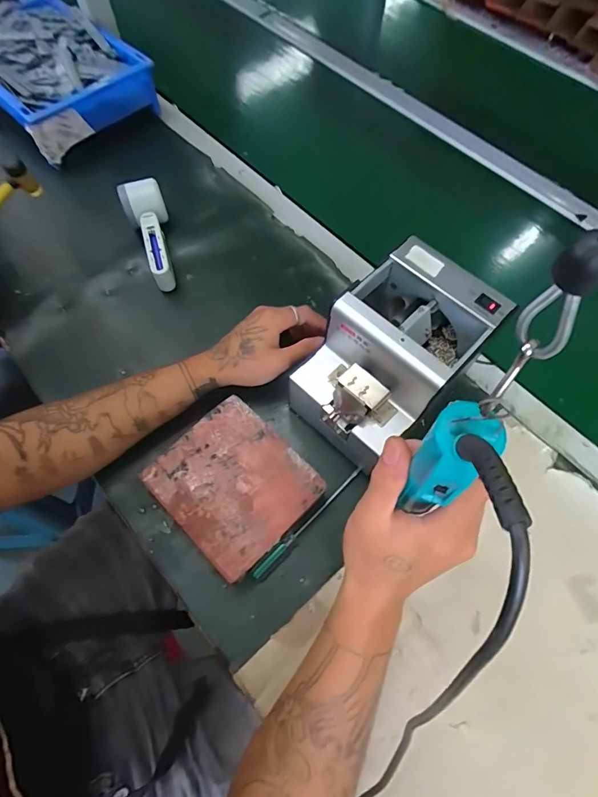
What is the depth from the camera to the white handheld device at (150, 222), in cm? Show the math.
Opposite edges: (131, 181), (174, 290)
True size across the view ≈ 15.8 cm
Size in the image = √((174 - 131)² + (290 - 181)²) = 117 px
Focal length ≈ 420 px
Distance = focal length × true size / size in the image = 420 × 15.8 / 117 = 56.7 cm
